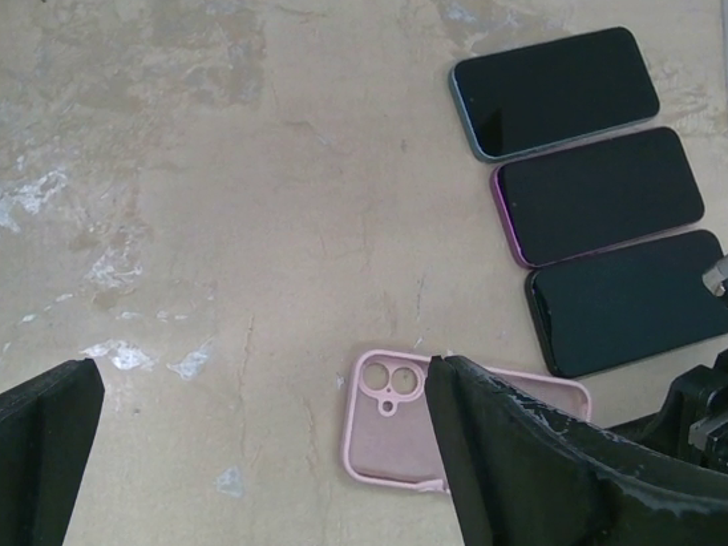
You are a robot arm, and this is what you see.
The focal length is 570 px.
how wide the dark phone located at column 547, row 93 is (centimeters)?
Probably around 6.9 cm.
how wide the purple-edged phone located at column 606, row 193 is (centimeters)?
Probably around 6.9 cm.
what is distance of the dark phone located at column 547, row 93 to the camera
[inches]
About 15.0 in.
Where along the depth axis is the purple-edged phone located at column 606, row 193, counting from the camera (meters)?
It's about 0.374 m away.
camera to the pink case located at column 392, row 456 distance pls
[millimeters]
The depth is 335 mm.
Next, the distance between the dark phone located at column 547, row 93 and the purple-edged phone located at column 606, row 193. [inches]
The distance is about 3.0 in.
